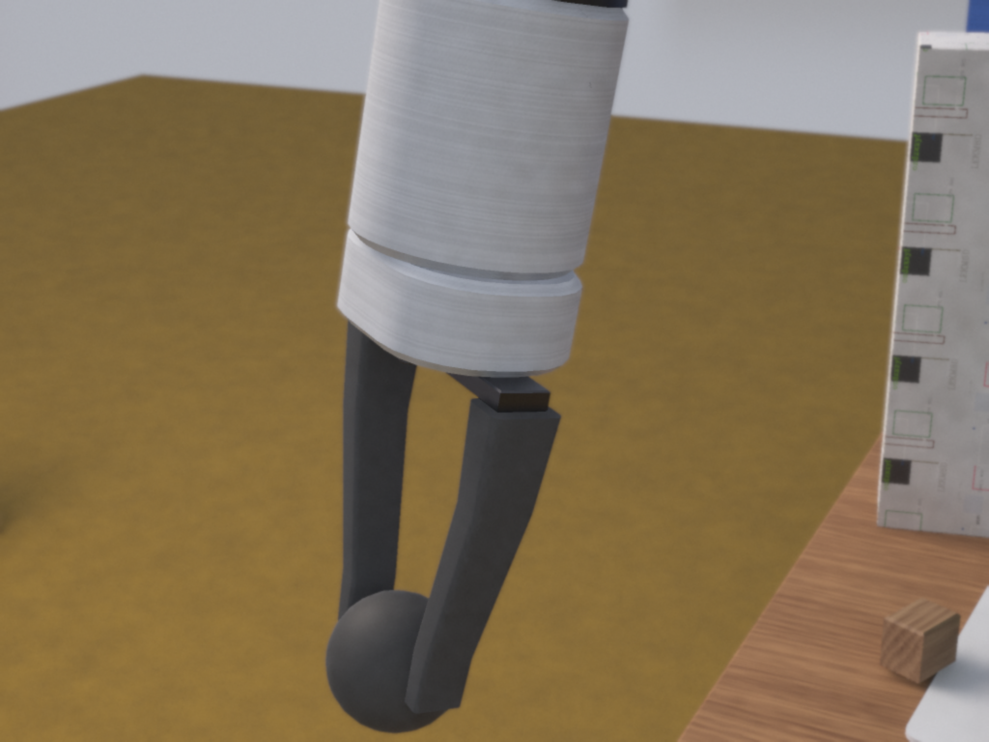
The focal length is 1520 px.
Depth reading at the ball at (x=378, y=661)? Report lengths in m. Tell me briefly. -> Somewhere near 0.4 metres.
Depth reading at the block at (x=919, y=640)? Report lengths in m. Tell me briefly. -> Somewhere near 0.7 metres.
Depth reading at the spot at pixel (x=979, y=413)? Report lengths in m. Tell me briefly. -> Somewhere near 0.9 metres.
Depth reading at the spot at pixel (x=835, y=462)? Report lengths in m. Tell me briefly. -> Somewhere near 2.7 metres.
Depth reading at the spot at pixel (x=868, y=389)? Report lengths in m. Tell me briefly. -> Somewhere near 3.0 metres.
